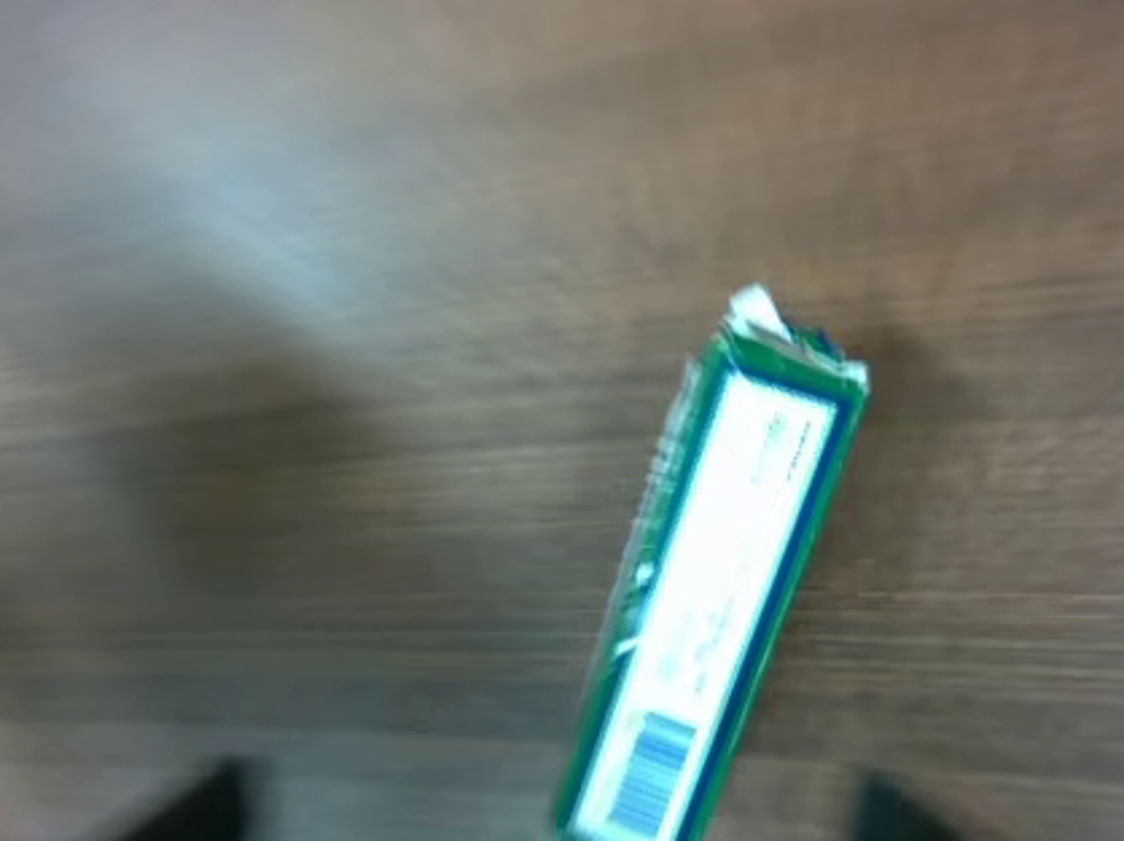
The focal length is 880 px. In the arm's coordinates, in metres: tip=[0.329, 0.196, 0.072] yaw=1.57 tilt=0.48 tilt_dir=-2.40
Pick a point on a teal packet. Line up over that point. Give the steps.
Teal packet: at (767, 404)
Spot straight below the gripper: (658, 662)
Error right in the picture ≈ 0.017 m
Error up in the picture ≈ 0.043 m
Picture right, in the arm's axes = (cos(yaw), sin(yaw)) = (cos(1.57), sin(1.57)) = (0.001, 1.000)
Picture up, in the arm's axes = (-sin(yaw), cos(yaw)) = (-1.000, 0.001)
Move = error right · picture right + error up · picture up = 0.017 · (0.001, 1.000) + 0.043 · (-1.000, 0.001) = (-0.043, 0.017) m
Goal = tip + move = (0.329, 0.196) + (-0.043, 0.017) = (0.286, 0.213) m
Distance to move = √((-0.043)² + 0.017²) = 0.046 m
Already lined up (within 0.02 m)? 0.046 ≥ 0.02, so no
